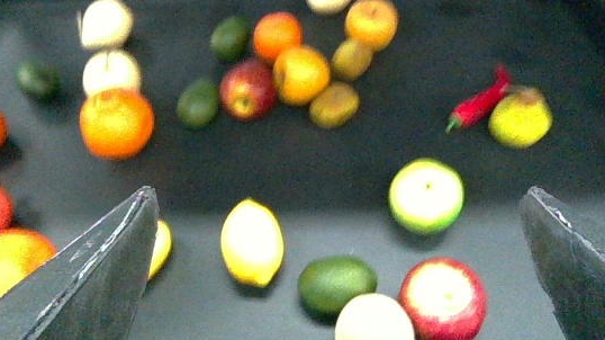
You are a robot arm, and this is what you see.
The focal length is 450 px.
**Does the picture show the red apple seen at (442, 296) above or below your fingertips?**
below

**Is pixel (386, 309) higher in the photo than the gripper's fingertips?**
no

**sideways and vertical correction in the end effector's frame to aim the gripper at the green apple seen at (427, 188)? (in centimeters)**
right by 13.8 cm, down by 27.0 cm

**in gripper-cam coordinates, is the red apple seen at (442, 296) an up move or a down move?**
down

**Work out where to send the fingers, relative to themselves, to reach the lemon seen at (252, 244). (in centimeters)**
left by 5.9 cm, down by 30.4 cm, forward by 26.7 cm

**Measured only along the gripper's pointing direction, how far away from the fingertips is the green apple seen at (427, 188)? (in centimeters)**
approximately 32.0 cm

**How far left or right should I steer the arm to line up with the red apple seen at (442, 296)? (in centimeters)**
right by 12.9 cm

